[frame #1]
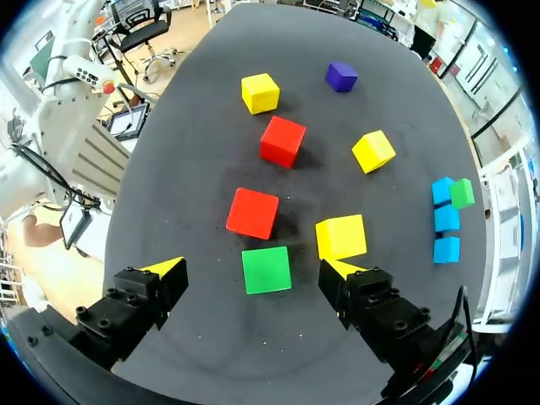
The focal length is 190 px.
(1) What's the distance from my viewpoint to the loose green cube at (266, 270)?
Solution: 0.113 m
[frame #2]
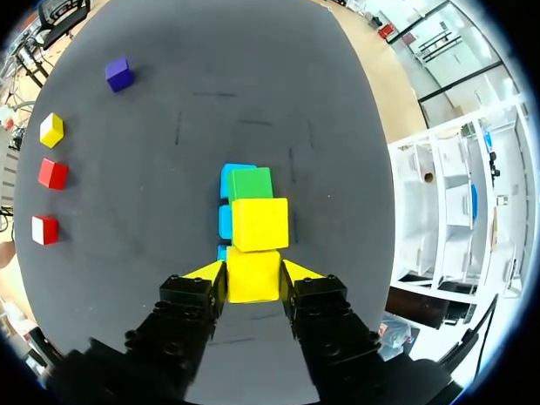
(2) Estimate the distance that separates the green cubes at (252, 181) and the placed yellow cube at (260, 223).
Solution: 0.042 m
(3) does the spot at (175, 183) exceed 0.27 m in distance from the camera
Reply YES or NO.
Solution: NO
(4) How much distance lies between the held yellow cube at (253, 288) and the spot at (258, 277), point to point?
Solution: 0.009 m
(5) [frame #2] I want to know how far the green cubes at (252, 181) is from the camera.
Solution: 0.135 m
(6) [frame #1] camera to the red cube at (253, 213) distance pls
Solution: 0.121 m
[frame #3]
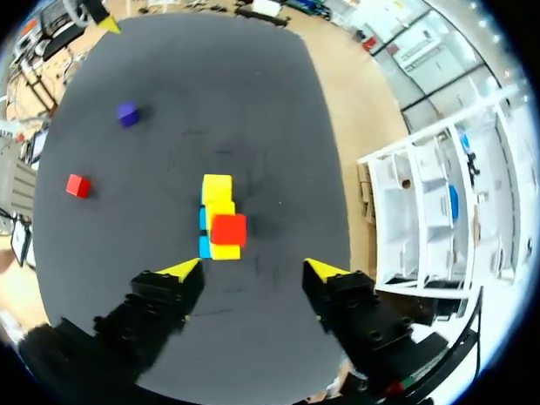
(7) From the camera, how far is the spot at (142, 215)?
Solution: 0.230 m
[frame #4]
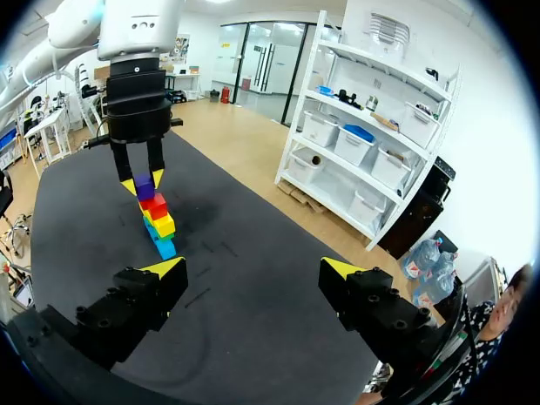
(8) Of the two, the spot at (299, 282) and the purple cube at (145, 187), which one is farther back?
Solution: The spot at (299, 282)
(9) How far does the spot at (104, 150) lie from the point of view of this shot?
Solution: 0.502 m
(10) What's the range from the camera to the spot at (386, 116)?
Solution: 1.278 m
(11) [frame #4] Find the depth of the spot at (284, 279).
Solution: 0.348 m
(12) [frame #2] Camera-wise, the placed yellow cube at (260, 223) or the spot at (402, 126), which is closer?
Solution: The placed yellow cube at (260, 223)
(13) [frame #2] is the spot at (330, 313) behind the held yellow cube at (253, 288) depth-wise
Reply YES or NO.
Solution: NO
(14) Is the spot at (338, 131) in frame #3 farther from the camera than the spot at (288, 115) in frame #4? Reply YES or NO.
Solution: NO
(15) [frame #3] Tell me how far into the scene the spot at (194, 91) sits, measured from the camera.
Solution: 0.286 m
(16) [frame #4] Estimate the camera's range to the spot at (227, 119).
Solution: 2.977 m
